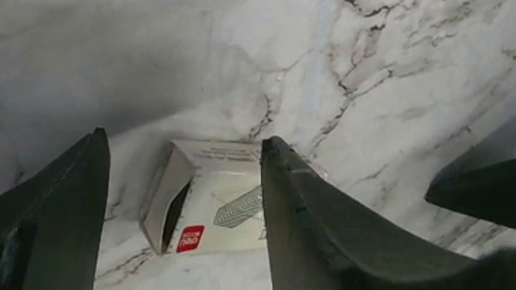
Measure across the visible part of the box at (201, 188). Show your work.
Actual size ≈ 3.4 cm
Opposite edges: (200, 142), (204, 253)
Size in pixels = √((204 − 200)² + (253 − 142)²) = 111 px
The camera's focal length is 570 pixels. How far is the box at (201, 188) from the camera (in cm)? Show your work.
Distance = focal length × actual size / size in pixels = 570 × 3.4 / 111 = 17.5 cm
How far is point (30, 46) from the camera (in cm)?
13.0
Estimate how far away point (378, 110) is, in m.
0.215
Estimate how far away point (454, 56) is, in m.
0.227
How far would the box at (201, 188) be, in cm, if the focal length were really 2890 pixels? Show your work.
Distance = focal length × actual size / size in pixels = 2890 × 3.4 / 111 = 88.5 cm
